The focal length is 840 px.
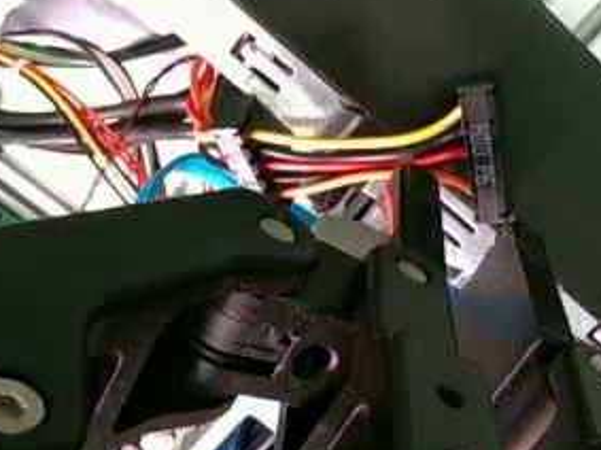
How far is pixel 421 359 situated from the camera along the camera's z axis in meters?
0.093

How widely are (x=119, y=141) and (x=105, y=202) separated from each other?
8.3 centimetres

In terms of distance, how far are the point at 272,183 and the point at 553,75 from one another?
5.7 cm

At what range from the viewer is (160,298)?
0.094 meters

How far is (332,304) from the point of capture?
0.115 m

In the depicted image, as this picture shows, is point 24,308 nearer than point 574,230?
Yes

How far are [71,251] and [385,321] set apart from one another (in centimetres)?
3.8

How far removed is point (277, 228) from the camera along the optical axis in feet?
0.374

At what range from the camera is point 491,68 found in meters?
0.151

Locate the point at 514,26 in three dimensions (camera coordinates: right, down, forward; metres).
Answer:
(0.038, -0.035, 0.148)

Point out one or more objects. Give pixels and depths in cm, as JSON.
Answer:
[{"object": "black power plug", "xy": [478, 147], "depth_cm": 14.4}]

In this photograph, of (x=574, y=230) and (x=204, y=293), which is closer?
(x=204, y=293)

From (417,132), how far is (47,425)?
0.096 metres

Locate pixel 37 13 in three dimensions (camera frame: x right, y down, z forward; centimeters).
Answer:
(-9.5, -7.7, 33.0)

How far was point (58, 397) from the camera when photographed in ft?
0.240

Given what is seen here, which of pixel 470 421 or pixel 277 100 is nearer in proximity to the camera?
pixel 470 421

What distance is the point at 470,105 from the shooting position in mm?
144

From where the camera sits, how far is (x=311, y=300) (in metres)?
0.114
